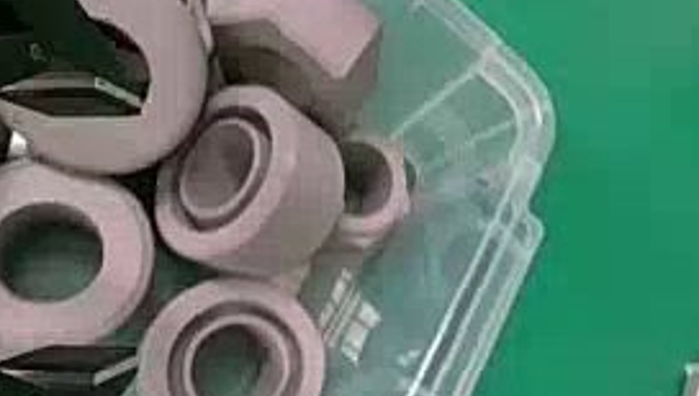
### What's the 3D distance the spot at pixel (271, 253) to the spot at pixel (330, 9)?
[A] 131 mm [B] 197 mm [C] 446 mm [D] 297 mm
A

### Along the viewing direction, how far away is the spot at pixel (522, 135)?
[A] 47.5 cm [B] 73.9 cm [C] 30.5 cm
C

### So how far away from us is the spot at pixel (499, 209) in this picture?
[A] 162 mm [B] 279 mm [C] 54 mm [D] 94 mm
B

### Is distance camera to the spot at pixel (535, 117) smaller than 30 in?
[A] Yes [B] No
A

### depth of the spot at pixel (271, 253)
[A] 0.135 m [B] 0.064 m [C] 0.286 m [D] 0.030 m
C

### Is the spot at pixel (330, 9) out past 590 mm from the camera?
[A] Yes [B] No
B

